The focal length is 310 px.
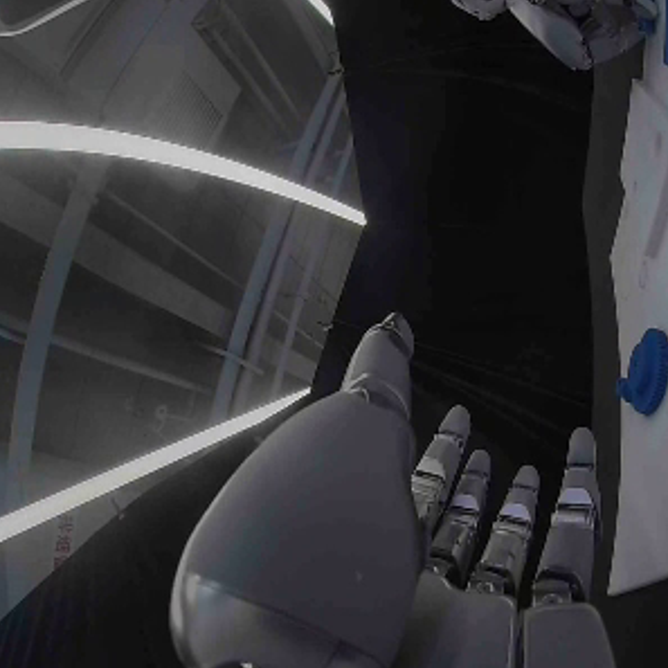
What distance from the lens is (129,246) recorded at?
198.1 cm

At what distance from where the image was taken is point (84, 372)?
75.62 inches

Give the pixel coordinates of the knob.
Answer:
(655, 372)

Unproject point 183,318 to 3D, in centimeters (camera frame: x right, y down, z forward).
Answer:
(-123.1, -12.6, 235.2)

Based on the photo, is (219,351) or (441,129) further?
(219,351)

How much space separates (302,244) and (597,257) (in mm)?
2833

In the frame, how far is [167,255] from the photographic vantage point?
2.240 metres

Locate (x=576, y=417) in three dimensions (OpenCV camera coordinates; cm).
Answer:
(72.6, 17.9, 71.8)

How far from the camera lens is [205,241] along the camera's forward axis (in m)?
2.510

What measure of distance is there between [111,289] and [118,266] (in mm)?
157

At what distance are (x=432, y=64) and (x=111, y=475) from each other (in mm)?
2171

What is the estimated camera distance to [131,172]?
1.915m

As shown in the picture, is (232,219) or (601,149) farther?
(232,219)

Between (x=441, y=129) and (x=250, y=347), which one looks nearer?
(x=441, y=129)

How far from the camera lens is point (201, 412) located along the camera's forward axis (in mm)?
2674

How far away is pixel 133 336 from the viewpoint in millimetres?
2097

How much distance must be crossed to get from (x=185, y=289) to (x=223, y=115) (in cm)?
141.5

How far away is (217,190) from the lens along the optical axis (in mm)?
2522
